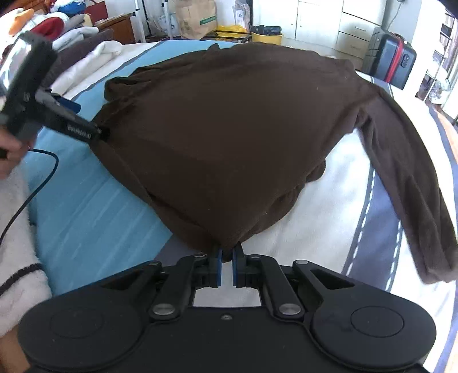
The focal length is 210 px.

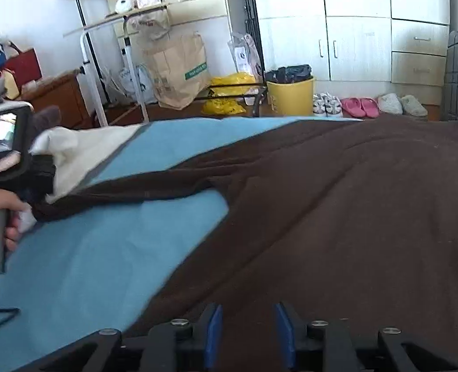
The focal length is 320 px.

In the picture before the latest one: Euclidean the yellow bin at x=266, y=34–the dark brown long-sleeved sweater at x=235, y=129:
143.9 cm
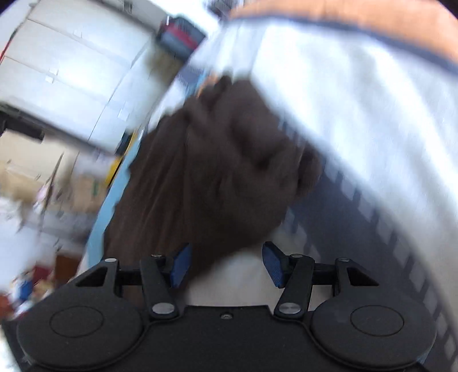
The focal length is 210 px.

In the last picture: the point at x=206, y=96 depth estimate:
27.3 cm
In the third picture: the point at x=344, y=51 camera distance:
13.0 cm
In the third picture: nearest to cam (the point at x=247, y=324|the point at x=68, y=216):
the point at x=247, y=324
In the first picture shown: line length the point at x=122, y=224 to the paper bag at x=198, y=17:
169.2 cm
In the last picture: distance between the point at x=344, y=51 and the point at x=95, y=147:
204.4 cm
